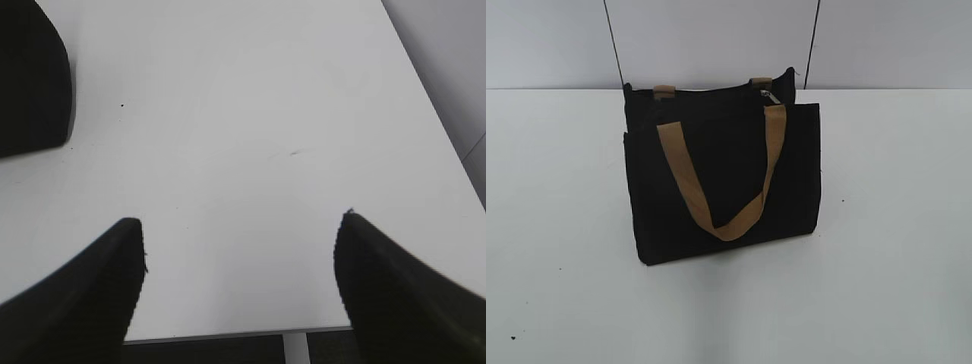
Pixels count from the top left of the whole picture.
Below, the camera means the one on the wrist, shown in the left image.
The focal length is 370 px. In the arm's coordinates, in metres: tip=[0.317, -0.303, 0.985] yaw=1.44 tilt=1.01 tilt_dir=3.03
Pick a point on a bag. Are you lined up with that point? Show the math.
Bag: pixel (34, 84)
Going straight down, the gripper lands at: (242, 348)
Gap right in the picture ≈ -0.197 m
Gap up in the picture ≈ 0.223 m
Picture right, in the arm's axes = (cos(yaw), sin(yaw)) = (cos(1.44), sin(1.44)) = (0.130, 0.991)
Picture up, in the arm's axes = (-sin(yaw), cos(yaw)) = (-0.991, 0.130)
Move = gap right × picture right + gap up × picture up = -0.197 × (0.130, 0.991) + 0.223 × (-0.991, 0.130) = (-0.247, -0.166) m
New position = tip + move = (0.317, -0.303) + (-0.247, -0.166) = (0.070, -0.469) m
Distance to move = √((-0.247)² + (-0.166)²) = 0.298 m
Lined up (within 0.02 m)? 0.298 ≥ 0.02, so no
